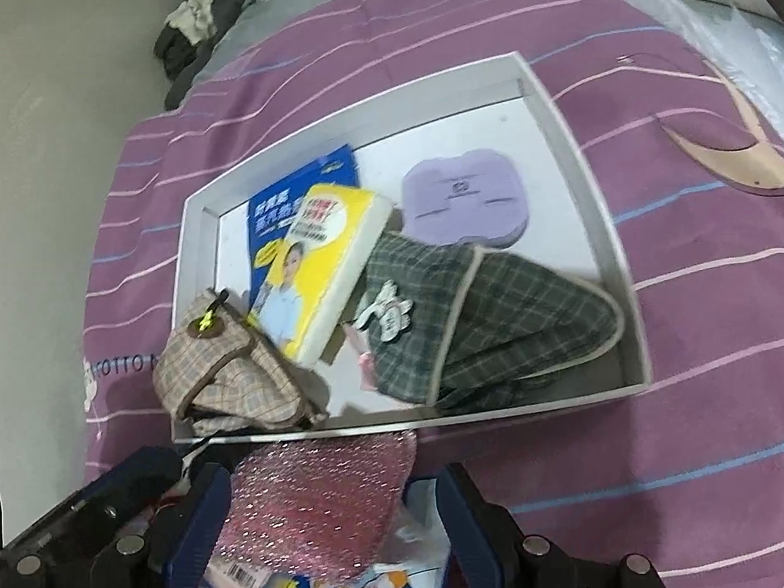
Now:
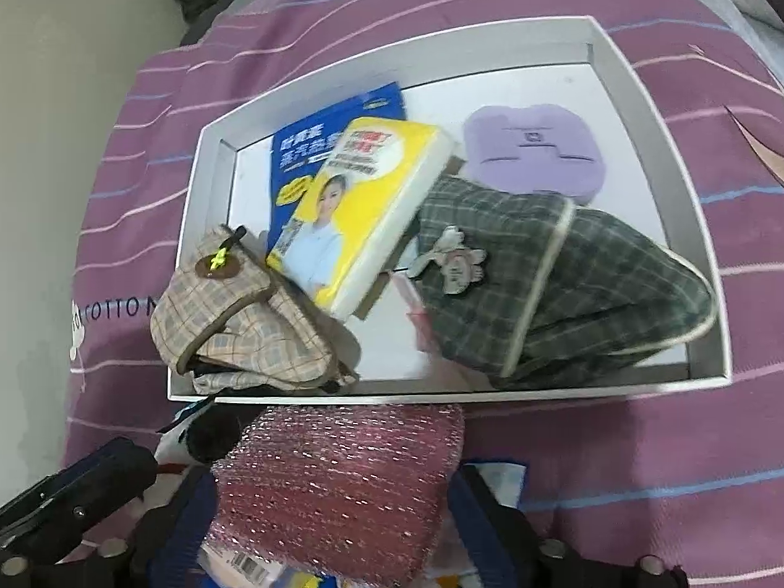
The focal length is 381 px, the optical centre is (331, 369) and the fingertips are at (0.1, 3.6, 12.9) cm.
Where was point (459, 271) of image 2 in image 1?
[392, 320]
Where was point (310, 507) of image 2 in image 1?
[287, 522]
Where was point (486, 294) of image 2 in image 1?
[411, 338]
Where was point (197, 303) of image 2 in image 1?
[190, 360]
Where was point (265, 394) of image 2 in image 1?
[250, 434]
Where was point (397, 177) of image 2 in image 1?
[342, 242]
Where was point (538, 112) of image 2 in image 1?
[468, 160]
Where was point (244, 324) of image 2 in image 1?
[230, 376]
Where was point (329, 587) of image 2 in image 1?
out of view
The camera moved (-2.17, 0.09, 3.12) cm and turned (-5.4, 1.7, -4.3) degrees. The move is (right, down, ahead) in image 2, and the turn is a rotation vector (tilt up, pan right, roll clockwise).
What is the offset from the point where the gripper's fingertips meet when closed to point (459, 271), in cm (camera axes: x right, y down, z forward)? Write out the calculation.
In image 1: (392, 320)
Lens distortion: too large to triangulate
Depth: about 12.5 cm
Right of the camera: about 4.5 cm
Down from the camera: about -3.5 cm
Offset = (right, down, depth) - fingertips = (4.5, -3.5, 12.5) - (0.1, 3.6, 12.9) = (4.4, -7.1, -0.4) cm
Between the fingers? no
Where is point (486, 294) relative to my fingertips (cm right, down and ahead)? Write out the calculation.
In image 1: (411, 338)
Lens distortion: too large to triangulate
Depth: about 11.4 cm
Right of the camera: about 5.0 cm
Down from the camera: about -2.4 cm
Offset = (right, down, depth) - fingertips = (5.0, -2.4, 11.4) - (0.1, 3.6, 12.9) = (4.9, -6.0, -1.5) cm
Between the fingers? no
